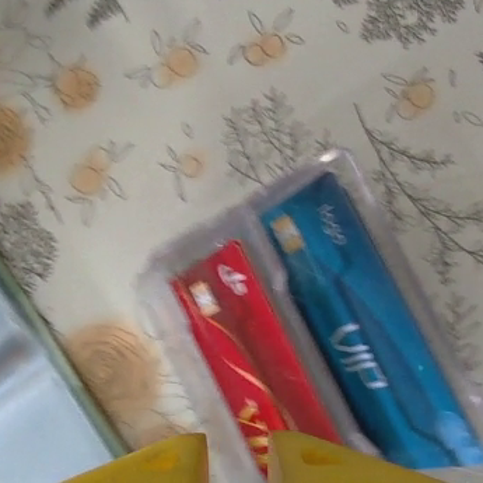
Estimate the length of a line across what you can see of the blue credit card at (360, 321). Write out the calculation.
Real span ~ 8.9 cm
Opposite edges: (292, 194), (438, 467)
Apparent span = sqrt((438 - 292)**2 + (467 - 194)**2) = 310 px
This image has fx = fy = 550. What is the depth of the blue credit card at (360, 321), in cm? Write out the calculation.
Depth = focal length * real span / apparent span = 550 * 8.9 / 310 = 15.8 cm
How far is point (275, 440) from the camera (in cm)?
8.6
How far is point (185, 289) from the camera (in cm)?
19.0
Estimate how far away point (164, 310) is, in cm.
21.4
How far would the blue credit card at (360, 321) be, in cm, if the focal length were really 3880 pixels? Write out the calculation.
Depth = focal length * real span / apparent span = 3880 * 8.9 / 310 = 111.4 cm
